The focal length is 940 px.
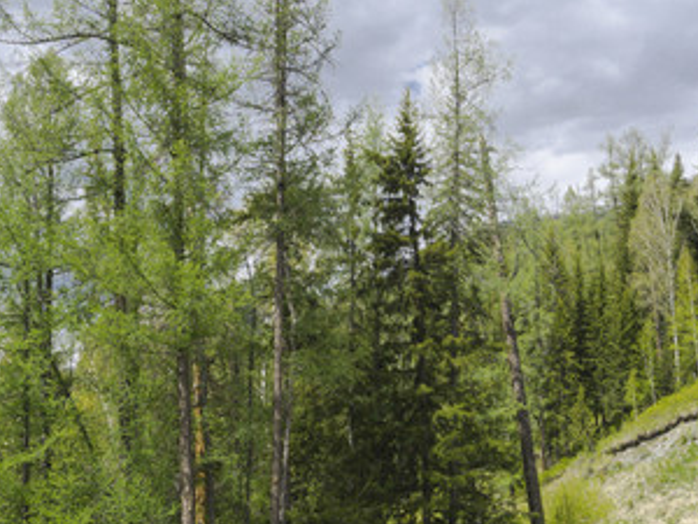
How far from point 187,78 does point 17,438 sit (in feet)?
36.1

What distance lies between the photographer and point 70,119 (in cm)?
2369

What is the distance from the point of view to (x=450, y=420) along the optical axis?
3259cm

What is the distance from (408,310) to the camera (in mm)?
33597

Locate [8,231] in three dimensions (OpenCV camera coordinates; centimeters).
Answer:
(-900, -79, 2454)

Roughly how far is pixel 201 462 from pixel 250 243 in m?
7.10

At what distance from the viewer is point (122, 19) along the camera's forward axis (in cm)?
2197

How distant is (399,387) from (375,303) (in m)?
3.16

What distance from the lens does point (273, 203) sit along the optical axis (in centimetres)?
2641

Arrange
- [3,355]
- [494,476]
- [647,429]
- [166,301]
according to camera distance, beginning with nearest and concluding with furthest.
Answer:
[166,301] < [3,355] < [494,476] < [647,429]

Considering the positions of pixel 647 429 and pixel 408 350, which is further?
pixel 647 429

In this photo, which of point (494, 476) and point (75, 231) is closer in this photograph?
point (75, 231)

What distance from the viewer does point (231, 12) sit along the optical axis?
76.3 ft

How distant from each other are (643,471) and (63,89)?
61517 millimetres

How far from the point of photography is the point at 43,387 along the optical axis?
81.0ft

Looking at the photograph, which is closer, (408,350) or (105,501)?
(105,501)

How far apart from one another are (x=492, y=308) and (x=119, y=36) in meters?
19.8

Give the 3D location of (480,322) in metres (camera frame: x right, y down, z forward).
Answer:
(5.01, 2.33, 35.91)

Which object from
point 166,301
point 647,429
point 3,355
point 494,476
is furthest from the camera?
point 647,429

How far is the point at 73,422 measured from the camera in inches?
978

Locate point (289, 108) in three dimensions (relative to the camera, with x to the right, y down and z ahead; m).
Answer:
(-1.62, -4.14, 25.62)

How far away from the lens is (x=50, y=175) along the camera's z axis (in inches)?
1040

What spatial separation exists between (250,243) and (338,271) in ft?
22.1
